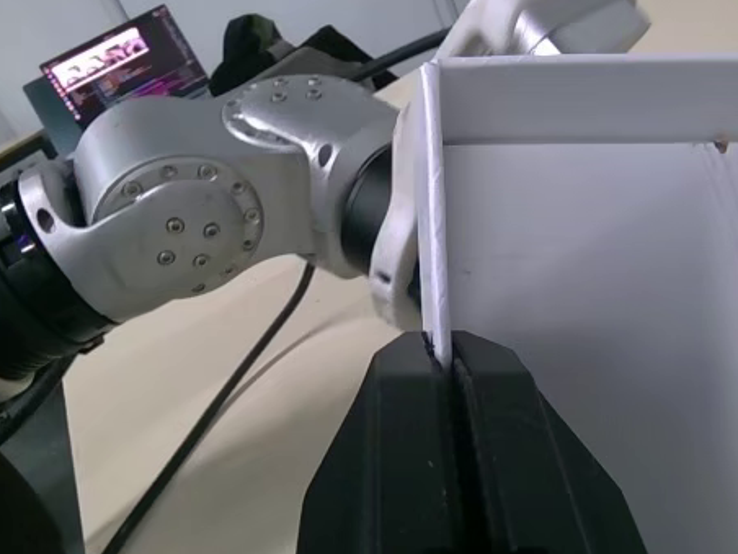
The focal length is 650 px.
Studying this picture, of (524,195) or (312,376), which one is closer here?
(524,195)

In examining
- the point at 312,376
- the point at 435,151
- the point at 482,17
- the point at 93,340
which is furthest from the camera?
the point at 312,376

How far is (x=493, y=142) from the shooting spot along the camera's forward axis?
0.450 feet

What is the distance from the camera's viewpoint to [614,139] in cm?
13.8

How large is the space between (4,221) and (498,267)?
15.7cm

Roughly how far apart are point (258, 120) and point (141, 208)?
4.7cm

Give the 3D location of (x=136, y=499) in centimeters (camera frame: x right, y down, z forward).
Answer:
(-10.5, 10.1, 28.6)

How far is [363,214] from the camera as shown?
0.201m

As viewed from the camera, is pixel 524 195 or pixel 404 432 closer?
pixel 404 432

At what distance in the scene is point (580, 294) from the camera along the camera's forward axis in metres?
0.123

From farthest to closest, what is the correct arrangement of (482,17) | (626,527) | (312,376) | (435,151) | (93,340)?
(312,376)
(93,340)
(482,17)
(435,151)
(626,527)

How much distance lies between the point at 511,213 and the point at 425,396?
67 mm

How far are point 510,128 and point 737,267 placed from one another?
2.10 inches

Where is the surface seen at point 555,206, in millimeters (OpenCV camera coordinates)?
(38, -14, 132)

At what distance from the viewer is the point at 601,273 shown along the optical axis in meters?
0.126

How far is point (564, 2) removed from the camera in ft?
0.470

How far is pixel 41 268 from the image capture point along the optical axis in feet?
0.644

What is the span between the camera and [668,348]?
119mm

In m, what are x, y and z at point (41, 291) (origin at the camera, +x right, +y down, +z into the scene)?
(-0.101, 0.005, 0.199)

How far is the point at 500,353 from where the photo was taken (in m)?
0.083

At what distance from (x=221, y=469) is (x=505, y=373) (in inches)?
8.93

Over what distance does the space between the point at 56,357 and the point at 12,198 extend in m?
0.055

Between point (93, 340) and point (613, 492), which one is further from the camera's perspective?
point (93, 340)
